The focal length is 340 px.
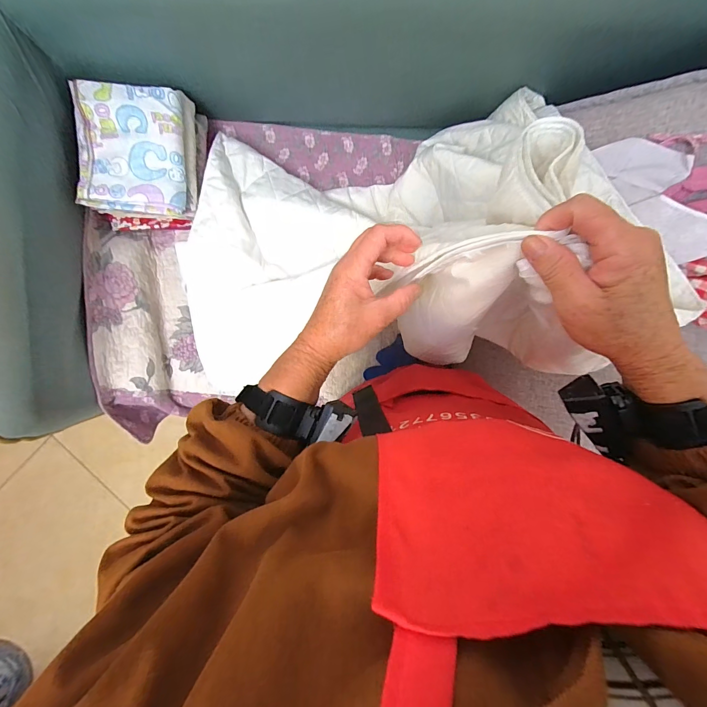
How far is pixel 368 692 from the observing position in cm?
13.0

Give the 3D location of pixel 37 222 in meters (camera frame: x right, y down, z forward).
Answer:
(-0.574, -0.238, 0.624)

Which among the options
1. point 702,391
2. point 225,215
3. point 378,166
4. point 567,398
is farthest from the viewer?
point 378,166

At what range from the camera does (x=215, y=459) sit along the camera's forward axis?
281mm

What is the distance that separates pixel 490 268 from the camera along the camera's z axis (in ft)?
0.966

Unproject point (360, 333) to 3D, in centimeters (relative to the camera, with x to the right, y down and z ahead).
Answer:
(0.6, -1.9, 31.6)

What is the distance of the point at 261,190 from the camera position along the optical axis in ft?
2.572

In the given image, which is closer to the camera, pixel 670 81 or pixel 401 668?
pixel 401 668

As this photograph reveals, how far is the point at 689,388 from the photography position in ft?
0.762

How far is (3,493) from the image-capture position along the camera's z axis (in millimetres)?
1307

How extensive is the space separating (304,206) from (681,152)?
0.666 m

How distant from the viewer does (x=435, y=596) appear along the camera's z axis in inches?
5.89

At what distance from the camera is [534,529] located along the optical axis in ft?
0.554

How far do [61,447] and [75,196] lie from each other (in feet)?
3.467

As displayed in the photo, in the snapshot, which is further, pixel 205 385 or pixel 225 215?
pixel 205 385

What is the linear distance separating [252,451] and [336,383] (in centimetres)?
61.3

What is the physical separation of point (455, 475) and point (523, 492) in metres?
0.037

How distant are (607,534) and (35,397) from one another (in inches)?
32.61

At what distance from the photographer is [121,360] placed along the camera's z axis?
79.9 centimetres

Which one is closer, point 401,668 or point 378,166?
point 401,668

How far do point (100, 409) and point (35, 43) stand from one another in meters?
0.690

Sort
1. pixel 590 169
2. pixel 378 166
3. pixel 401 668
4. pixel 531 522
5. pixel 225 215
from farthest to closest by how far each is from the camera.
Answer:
pixel 378 166 → pixel 225 215 → pixel 590 169 → pixel 531 522 → pixel 401 668

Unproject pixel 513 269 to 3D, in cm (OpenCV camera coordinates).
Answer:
(13.3, -7.0, 28.4)
